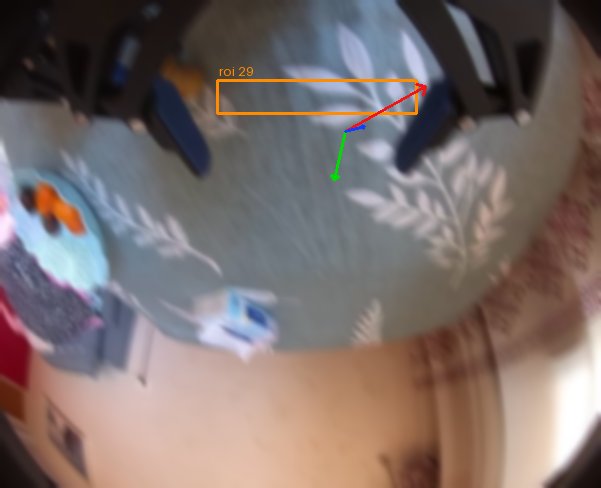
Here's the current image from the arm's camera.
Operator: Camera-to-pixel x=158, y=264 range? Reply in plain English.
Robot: Its depth is about 288 millimeters.
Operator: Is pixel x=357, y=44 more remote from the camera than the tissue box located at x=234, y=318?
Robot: no
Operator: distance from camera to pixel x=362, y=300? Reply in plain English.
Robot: Its depth is about 356 millimeters.
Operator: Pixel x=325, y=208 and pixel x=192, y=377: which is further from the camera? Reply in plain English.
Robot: Pixel x=192, y=377 lies farther out.
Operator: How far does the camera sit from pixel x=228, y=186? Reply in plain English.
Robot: Roughly 200 millimeters from the viewpoint.
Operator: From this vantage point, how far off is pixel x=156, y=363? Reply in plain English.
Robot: It's 1049 millimeters away.
